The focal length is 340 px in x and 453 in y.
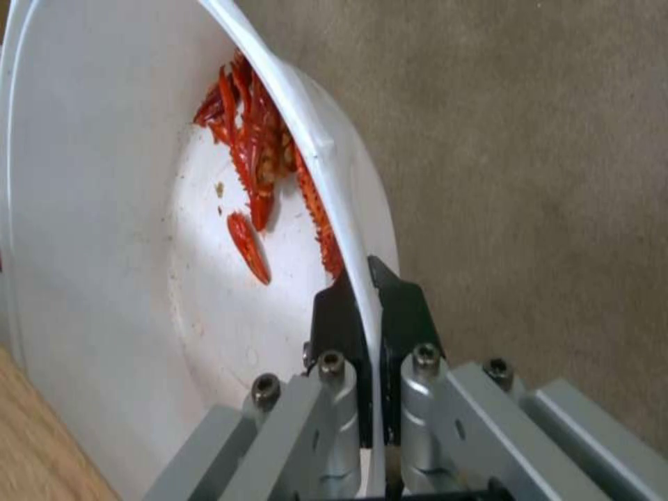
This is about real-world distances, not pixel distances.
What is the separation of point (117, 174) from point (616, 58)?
2.287ft

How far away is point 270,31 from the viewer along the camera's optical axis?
2.857 ft

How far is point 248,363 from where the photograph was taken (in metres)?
0.211

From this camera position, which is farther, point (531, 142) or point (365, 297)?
point (531, 142)

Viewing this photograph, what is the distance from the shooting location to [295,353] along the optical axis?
0.647 ft

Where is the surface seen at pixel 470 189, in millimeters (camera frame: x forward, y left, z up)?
(702, -286, 97)

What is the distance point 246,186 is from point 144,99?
72mm

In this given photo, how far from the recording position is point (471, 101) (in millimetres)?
665

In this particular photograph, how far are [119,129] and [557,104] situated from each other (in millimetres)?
663

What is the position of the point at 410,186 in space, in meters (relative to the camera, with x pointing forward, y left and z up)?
(0.770, -0.176, 0.111)

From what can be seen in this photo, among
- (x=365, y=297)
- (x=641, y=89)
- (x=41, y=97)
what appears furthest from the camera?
(x=641, y=89)

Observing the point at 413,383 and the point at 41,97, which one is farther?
the point at 41,97

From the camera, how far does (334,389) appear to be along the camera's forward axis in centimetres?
9.1

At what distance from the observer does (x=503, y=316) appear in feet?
2.389

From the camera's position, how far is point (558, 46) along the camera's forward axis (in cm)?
57.4

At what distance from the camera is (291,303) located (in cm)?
19.4

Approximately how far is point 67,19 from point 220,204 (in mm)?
99

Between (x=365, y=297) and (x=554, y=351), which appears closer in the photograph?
(x=365, y=297)

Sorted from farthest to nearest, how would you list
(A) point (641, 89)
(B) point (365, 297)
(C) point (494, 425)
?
1. (A) point (641, 89)
2. (B) point (365, 297)
3. (C) point (494, 425)

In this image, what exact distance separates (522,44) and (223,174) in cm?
62.2

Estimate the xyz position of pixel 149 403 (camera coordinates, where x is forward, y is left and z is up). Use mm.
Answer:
(217, 118, -73)

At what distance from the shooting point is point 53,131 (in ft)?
0.606

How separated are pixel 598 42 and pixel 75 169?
0.711 meters
